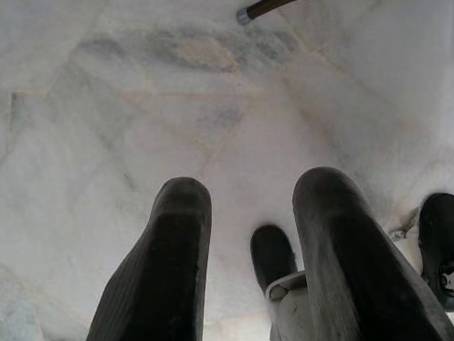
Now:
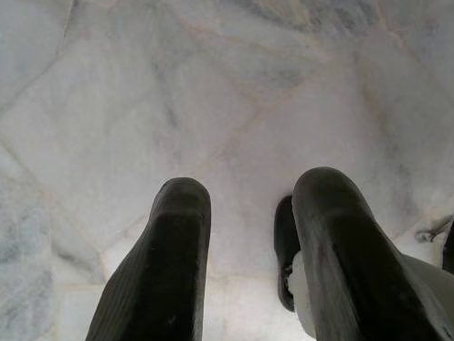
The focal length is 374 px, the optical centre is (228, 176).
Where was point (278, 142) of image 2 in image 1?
[234, 179]
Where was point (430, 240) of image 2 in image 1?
[404, 237]
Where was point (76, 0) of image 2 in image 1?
[14, 94]
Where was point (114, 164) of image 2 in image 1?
[85, 239]
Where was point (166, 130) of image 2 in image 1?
[127, 194]
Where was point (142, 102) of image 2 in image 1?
[97, 174]
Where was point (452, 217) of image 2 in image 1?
[418, 209]
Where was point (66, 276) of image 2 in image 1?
out of view
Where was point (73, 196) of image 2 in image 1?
[52, 279]
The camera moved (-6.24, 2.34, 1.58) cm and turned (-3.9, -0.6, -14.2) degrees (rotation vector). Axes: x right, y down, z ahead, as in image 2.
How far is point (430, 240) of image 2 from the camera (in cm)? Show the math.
Match in image 1: (404, 237)
Lens distortion: small
Without the rotation = (404, 237) rotated by (3.9, 0.6, 14.2) degrees = (389, 253)
Disparity in x = 389 - 430 = -41 px
Pixels from centre = 389 - 228 = 161 px
Depth = (focal length · move right - pixels from centre · move ahead) / disparity = (374 · (-6.24) - 161 · 1.58) / (-41) = (-2333.76 - 254.38) / (-41) = -2588.14 / (-41) = 63.1 cm
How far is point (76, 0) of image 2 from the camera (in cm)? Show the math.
Match in image 1: (14, 94)
Lens distortion: small
Without the rotation = (14, 94) rotated by (3.9, 0.6, 14.2) degrees = (45, 17)
Disparity in x = 45 - 76 = -31 px
Pixels from centre = 45 - 228 = -183 px
Depth = (focal length · move right - pixels from centre · move ahead) / disparity = (374 · (-6.24) - (-183) · 1.58) / (-31) = (-2333.76 - (-289.14)) / (-31) = -2044.62 / (-31) = 66.0 cm
